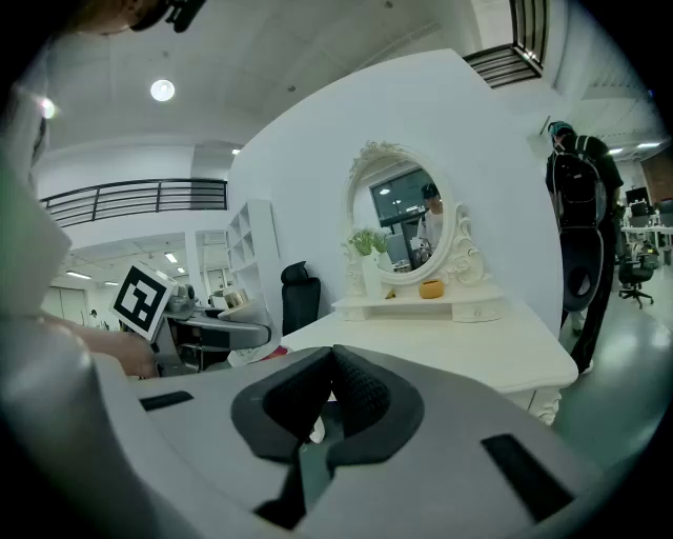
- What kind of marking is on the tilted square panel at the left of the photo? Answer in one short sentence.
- It has a black-and-white blocky pattern, like a fiducial marker.
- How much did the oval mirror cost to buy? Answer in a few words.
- The photo can't tell.
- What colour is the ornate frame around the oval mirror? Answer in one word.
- White
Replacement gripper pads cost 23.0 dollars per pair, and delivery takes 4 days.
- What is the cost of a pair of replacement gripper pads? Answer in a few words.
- 23.0 dollars
- Need depth of the table seen at (462,341) from the camera.
- ~0.36 metres.
